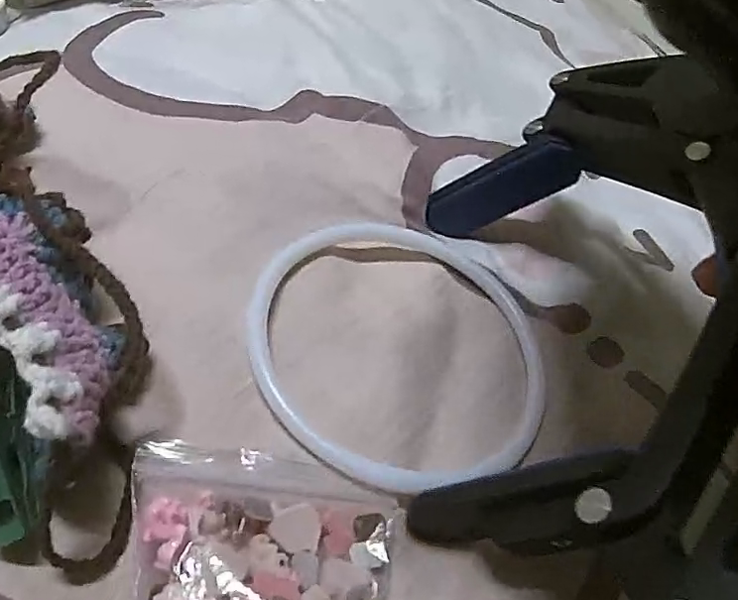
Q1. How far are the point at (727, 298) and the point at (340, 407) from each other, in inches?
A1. It's about 3.7 in.

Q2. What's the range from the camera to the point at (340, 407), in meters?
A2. Depth: 0.151 m.

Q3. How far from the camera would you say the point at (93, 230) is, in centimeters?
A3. Approximately 16.3 cm.

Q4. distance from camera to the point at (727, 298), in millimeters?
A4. The point at (727, 298) sits about 106 mm away.

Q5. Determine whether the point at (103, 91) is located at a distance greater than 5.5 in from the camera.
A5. yes

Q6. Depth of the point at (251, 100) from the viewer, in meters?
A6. About 0.223 m.

